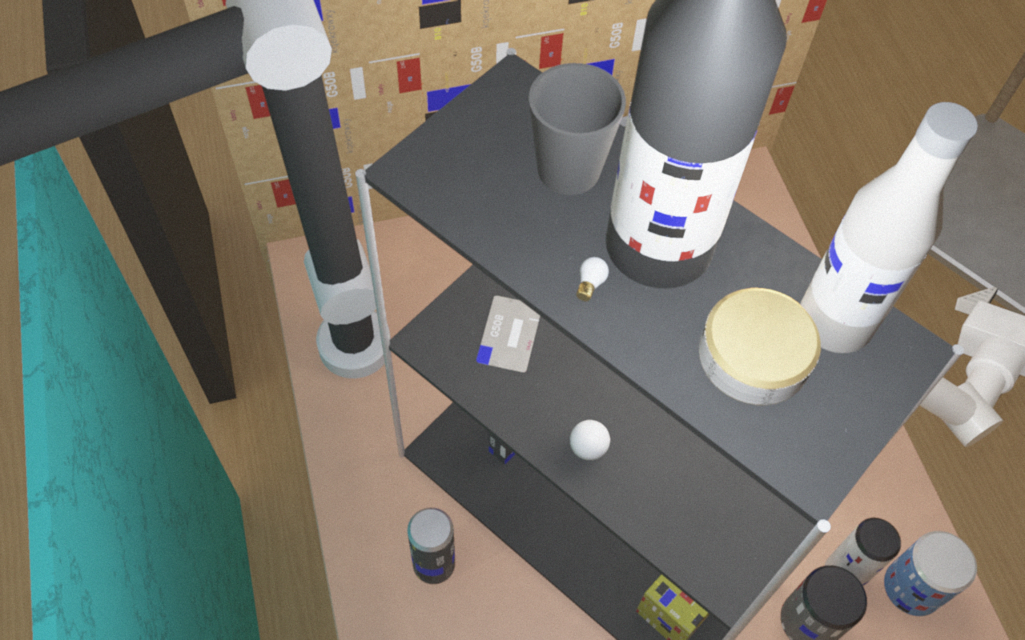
### Say how far the cup @ <574, 111> is from the card @ <508, 335>. In centimeters, please.
34 cm

### Is it the point at <247, 329> or the ball @ <589, 440> that's farther from the camera?
The point at <247, 329>

### For this image, determine the depth of the can @ <867, 549>. In centimeters, please.
121 cm

### 200 cm: is the card @ <508, 335> farther than that from the camera?
No

